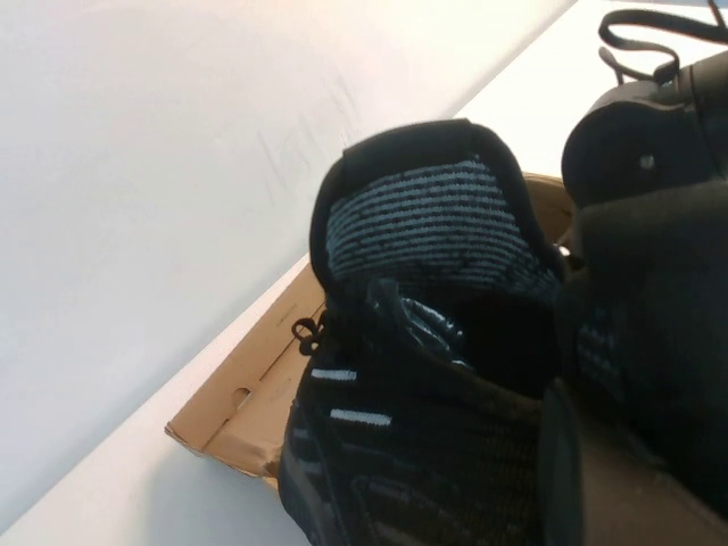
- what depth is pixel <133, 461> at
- around 697 mm
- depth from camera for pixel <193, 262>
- around 730 mm
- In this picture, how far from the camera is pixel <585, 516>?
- around 69 mm
